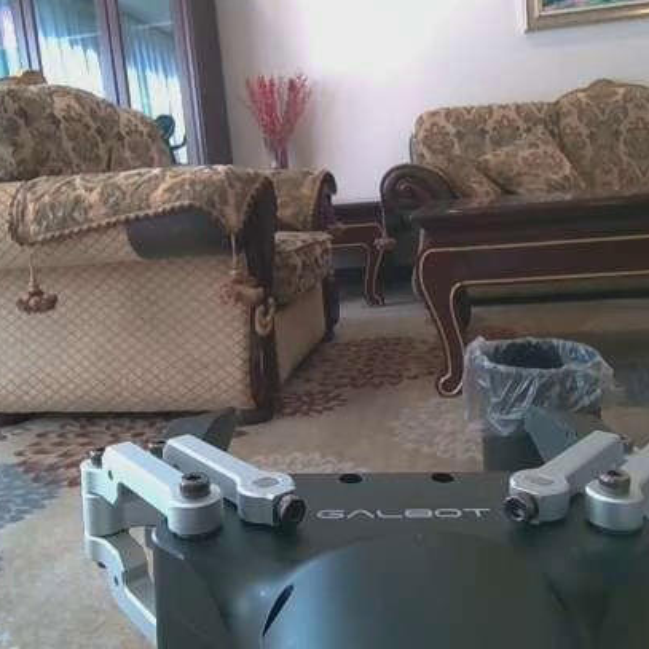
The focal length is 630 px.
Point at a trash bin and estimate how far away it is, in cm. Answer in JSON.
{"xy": [515, 377], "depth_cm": 108.8}
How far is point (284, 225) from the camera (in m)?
2.308
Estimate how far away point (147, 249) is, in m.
1.500
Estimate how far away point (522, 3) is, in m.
3.531
